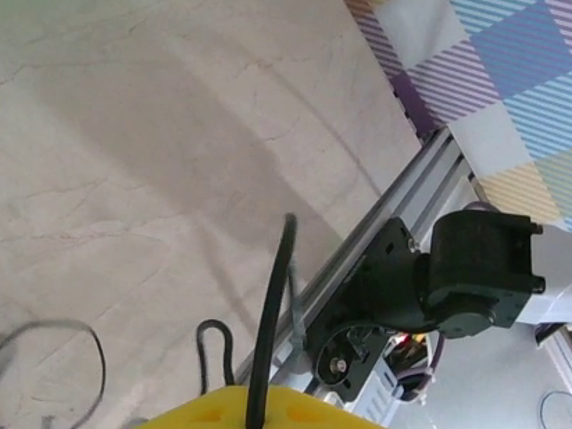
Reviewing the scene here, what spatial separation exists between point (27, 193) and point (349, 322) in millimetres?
270

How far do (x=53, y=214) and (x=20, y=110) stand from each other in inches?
2.63

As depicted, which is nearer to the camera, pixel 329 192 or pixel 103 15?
pixel 103 15

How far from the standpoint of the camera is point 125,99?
1.233 feet

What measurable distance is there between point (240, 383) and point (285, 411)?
0.317 meters

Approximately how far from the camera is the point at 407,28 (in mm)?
689

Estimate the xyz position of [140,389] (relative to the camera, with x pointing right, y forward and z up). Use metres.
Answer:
(-0.089, 0.328, -0.107)

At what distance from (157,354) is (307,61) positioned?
0.331 m

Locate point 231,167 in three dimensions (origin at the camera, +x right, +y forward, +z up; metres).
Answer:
(-0.044, 0.432, 0.037)

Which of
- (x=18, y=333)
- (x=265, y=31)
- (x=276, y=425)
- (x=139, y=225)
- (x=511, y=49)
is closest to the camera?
(x=276, y=425)

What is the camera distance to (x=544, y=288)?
15.08 inches

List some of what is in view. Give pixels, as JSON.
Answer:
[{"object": "single black strand", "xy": [272, 293]}]

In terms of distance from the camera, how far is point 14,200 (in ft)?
0.992

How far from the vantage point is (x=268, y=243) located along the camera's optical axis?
439 millimetres

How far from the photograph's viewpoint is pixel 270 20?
51.9 centimetres

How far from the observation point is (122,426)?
31.4 cm

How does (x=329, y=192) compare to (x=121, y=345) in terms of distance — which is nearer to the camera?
(x=121, y=345)

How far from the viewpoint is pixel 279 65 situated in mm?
511
